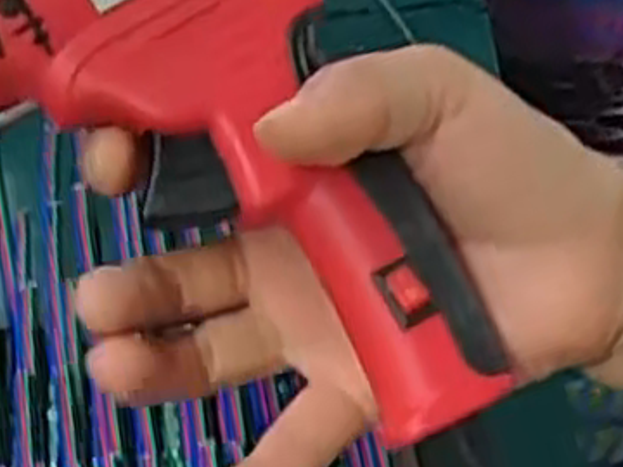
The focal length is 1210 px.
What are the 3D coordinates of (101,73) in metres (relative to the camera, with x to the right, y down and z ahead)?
(-0.049, -0.038, 0.281)

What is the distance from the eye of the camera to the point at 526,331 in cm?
30.1

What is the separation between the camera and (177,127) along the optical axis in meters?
0.285

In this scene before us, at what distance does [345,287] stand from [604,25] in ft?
3.950

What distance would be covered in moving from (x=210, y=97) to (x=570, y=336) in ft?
0.348

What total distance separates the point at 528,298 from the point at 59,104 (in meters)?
0.123

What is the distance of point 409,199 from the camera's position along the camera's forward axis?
293mm

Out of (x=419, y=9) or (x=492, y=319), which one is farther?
(x=419, y=9)

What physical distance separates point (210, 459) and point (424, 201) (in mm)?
108

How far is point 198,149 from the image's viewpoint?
0.941 feet

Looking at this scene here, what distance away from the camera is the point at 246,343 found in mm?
303

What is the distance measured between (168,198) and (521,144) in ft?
0.291

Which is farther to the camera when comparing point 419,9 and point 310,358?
point 419,9

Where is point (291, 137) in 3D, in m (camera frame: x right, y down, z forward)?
(-0.004, -0.021, 0.264)

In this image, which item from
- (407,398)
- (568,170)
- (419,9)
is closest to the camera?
(407,398)

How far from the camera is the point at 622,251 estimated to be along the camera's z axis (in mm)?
314

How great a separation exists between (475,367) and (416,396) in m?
0.017

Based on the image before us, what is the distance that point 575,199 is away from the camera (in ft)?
1.007

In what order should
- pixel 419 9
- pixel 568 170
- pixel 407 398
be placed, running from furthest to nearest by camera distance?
1. pixel 419 9
2. pixel 568 170
3. pixel 407 398

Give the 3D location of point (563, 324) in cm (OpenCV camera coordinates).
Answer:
(6.1, 2.2, 30.4)

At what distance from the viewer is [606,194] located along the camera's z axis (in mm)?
311

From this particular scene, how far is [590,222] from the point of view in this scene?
30.7 cm

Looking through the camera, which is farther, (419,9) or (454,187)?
(419,9)
